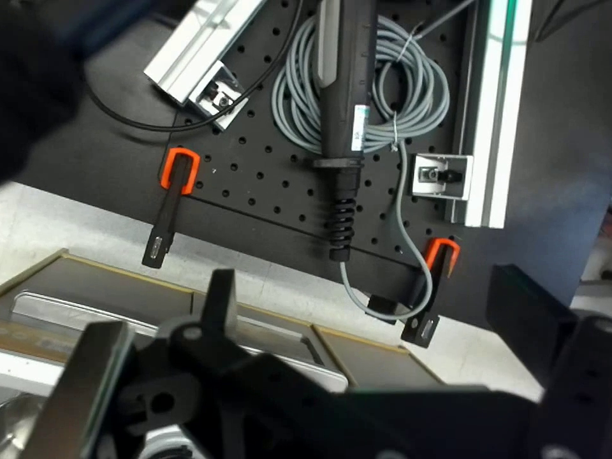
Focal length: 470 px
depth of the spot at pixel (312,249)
46.4 cm
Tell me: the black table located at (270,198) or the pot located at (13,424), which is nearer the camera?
the black table
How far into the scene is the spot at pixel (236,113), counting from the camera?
42.1 cm
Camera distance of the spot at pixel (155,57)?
37.8 cm
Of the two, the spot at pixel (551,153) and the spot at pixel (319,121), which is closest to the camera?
the spot at pixel (319,121)
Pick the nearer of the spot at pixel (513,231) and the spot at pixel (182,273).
the spot at pixel (513,231)
